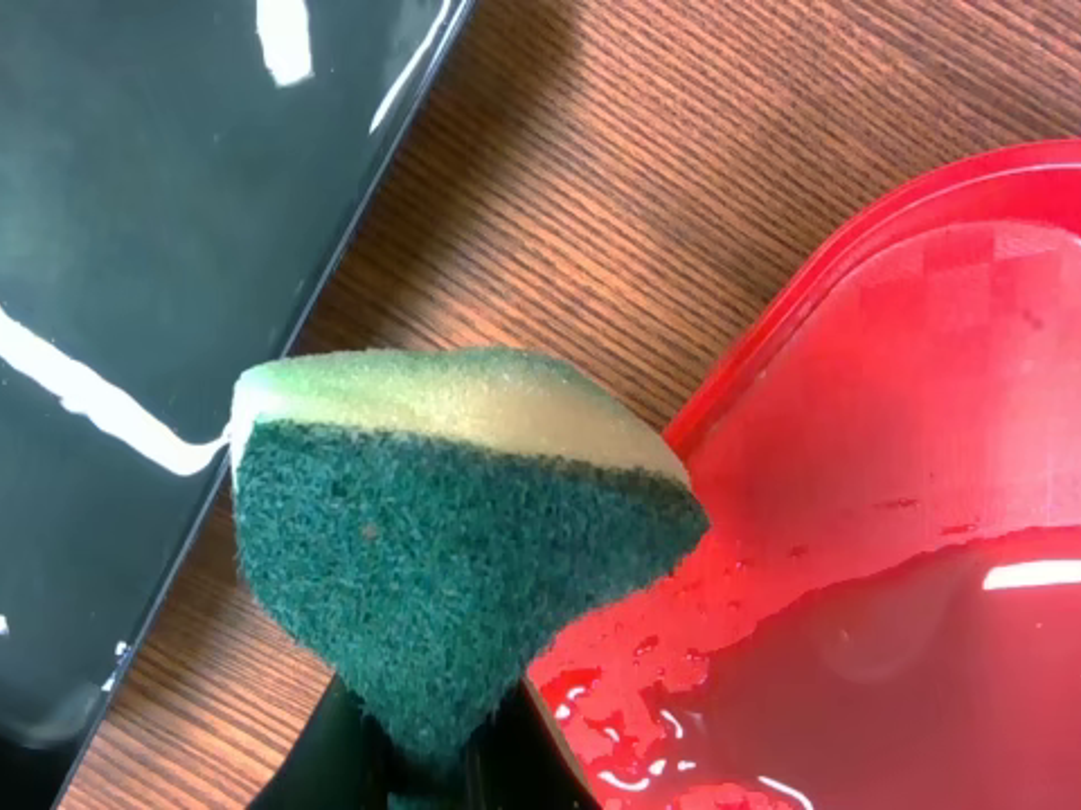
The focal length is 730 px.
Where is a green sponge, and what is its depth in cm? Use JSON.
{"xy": [462, 496], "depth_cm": 6.5}
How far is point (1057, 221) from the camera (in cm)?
13.9
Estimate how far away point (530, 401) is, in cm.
7.6
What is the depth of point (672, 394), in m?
0.166
